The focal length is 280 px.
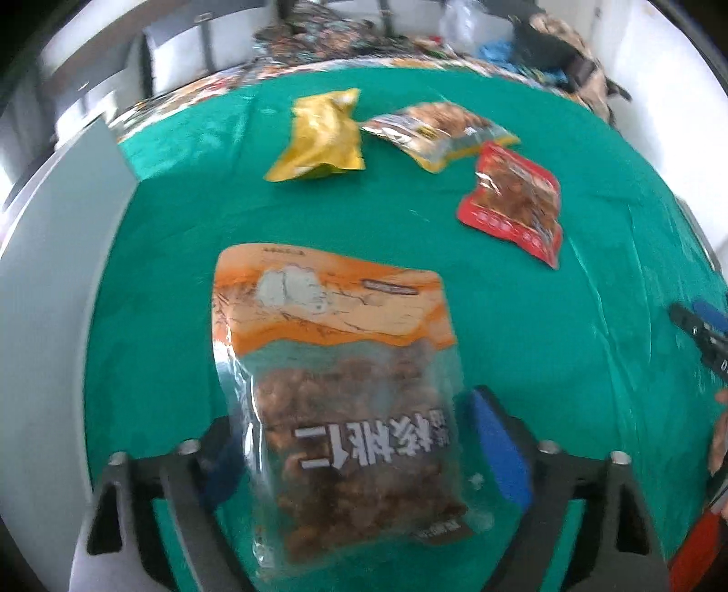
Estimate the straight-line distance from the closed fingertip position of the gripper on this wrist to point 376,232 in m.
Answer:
0.086

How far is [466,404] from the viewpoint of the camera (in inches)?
4.20

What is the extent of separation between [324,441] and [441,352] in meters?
0.054

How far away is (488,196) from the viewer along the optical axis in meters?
0.167

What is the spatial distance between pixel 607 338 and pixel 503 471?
125 mm

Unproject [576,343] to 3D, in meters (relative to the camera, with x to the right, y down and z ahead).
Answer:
(0.118, 0.017, 0.126)

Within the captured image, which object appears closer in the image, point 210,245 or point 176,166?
point 210,245

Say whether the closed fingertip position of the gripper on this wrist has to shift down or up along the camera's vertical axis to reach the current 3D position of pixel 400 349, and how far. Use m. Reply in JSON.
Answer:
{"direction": "up", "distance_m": 0.022}

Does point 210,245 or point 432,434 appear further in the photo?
point 210,245

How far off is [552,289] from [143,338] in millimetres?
245

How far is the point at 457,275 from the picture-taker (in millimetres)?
144

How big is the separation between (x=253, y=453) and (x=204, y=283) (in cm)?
10.8

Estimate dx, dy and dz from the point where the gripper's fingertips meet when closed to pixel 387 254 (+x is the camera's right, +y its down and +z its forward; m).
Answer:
(0.011, -0.066, 0.019)

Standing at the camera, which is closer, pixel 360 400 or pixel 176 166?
pixel 360 400

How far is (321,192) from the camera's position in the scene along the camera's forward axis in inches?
6.77

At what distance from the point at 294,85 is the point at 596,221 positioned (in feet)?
1.298

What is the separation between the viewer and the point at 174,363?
4.76 inches

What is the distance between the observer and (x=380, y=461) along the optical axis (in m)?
0.079

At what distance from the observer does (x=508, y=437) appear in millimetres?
74

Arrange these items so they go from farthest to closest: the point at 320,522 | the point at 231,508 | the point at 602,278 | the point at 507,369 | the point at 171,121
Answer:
the point at 171,121 > the point at 602,278 > the point at 507,369 > the point at 231,508 > the point at 320,522

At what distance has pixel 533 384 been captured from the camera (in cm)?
11.8

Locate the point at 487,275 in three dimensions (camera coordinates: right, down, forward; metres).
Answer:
(0.067, -0.021, 0.144)

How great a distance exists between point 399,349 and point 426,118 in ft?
0.630

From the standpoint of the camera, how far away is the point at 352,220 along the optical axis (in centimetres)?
16.1

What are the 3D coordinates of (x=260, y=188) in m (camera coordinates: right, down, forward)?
(-0.077, -0.090, 0.177)

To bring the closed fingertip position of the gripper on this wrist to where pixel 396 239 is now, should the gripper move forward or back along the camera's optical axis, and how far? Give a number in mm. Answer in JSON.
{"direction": "forward", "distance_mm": 24}

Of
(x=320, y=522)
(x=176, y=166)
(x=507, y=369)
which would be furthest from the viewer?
(x=176, y=166)
